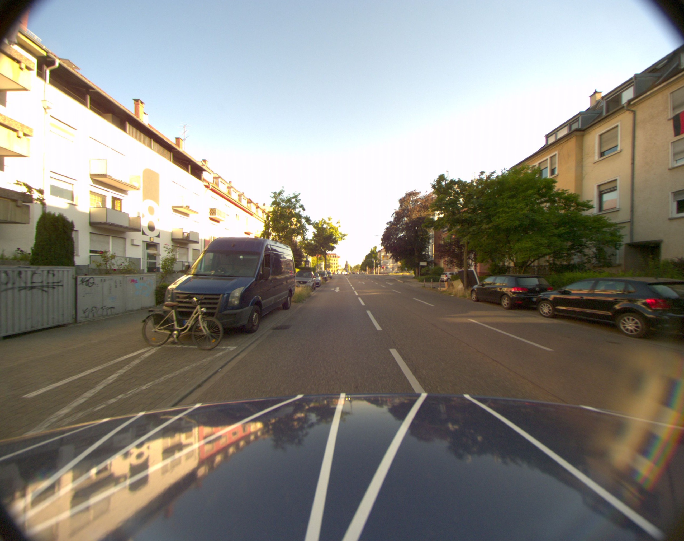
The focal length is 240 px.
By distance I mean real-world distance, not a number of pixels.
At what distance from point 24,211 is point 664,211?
3117 centimetres

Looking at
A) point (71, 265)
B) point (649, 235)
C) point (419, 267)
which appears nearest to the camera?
point (71, 265)

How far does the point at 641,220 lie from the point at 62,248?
2864 centimetres

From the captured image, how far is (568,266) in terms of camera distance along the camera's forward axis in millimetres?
15833

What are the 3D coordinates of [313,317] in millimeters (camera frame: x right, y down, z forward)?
(-1101, 1624, 8879)

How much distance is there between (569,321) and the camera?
816 centimetres

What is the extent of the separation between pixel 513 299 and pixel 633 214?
42.8 feet

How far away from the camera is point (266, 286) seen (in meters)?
6.61

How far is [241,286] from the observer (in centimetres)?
576

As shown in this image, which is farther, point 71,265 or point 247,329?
point 71,265

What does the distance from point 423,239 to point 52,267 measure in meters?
47.9

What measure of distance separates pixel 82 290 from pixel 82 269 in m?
6.92

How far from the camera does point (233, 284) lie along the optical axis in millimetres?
5736

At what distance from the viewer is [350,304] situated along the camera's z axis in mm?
11785

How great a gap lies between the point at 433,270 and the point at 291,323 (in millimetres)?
34638

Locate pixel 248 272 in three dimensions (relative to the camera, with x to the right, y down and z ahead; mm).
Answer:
(-2915, -31, 7424)

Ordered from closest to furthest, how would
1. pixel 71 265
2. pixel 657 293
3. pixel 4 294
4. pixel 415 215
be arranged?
pixel 4 294 → pixel 657 293 → pixel 71 265 → pixel 415 215

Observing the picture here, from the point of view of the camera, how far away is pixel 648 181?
14152mm

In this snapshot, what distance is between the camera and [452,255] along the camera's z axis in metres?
22.2

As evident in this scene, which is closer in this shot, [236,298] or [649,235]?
[236,298]

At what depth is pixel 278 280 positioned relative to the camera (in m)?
8.00

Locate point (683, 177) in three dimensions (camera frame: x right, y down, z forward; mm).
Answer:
(17984, -5048, 12716)

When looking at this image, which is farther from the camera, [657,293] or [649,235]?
[649,235]
